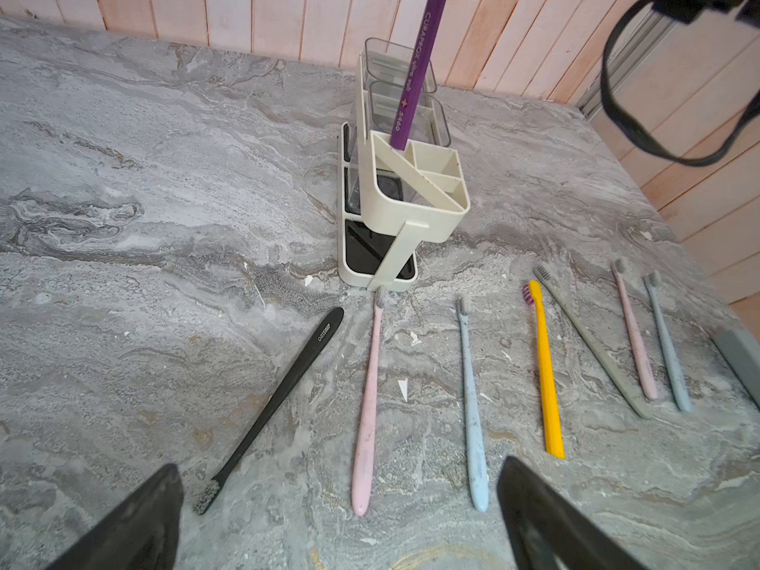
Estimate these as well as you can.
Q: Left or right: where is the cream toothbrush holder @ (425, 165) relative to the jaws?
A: Right
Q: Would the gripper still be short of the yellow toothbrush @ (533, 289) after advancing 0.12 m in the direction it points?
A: Yes
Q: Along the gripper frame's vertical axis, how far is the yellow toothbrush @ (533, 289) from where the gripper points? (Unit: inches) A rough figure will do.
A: 3 in down
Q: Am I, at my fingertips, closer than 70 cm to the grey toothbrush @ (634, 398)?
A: Yes
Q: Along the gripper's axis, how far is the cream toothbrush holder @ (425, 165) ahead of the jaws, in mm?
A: 224 mm
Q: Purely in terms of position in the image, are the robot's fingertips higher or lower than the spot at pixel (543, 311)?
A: Lower
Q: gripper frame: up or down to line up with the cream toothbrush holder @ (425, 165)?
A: Up
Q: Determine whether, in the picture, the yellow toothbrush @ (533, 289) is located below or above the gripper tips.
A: Above
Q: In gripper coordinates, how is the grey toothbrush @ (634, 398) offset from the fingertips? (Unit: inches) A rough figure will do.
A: 12 in to the right, 6 in down, 8 in forward
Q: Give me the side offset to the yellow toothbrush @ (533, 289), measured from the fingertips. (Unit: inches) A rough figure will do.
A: 9 in to the right
